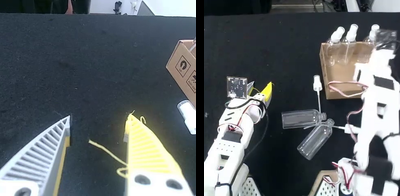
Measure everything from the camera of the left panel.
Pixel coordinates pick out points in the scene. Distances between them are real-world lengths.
Input: Length of the straight line joining the spot at pixel (62, 46) and the spot at pixel (159, 164)?
Output: 28.9 centimeters
Input: Of the spot at pixel (96, 162) and the spot at pixel (1, 72), which has the smaller depth?
Output: The spot at pixel (96, 162)
Input: How far is the spot at pixel (183, 136) from where the picture was taken?
Output: 24.3 centimeters
Input: Which sits further from the lens, the spot at pixel (164, 174) or the spot at pixel (62, 46)?
Output: The spot at pixel (62, 46)
Input: Of the two, the spot at pixel (119, 100) and the spot at pixel (159, 164), which is closest to the camera?
Output: The spot at pixel (159, 164)
